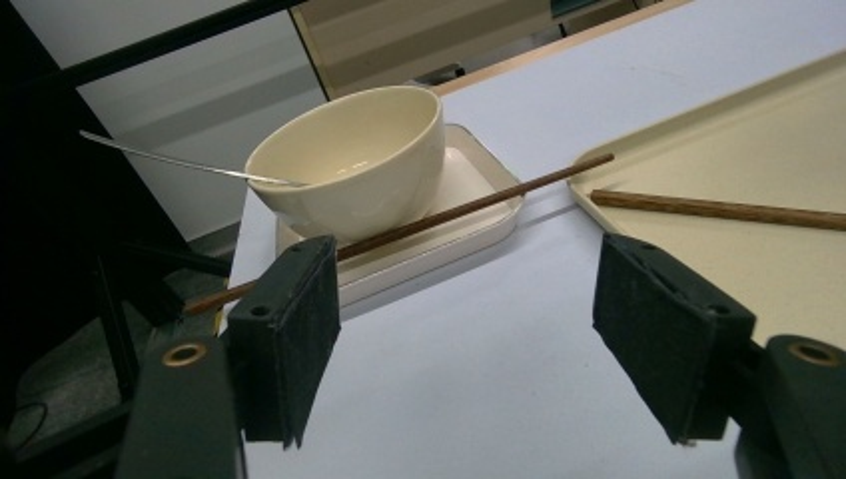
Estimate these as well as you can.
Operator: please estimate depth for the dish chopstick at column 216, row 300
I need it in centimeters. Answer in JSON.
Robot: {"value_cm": 23.4}
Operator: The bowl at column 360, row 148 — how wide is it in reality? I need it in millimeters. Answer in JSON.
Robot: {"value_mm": 103}
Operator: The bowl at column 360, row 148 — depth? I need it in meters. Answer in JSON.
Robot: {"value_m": 0.303}
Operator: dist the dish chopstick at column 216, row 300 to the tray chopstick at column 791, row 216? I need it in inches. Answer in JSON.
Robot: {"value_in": 11.2}
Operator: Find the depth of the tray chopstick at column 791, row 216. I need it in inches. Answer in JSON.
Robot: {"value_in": 7.6}
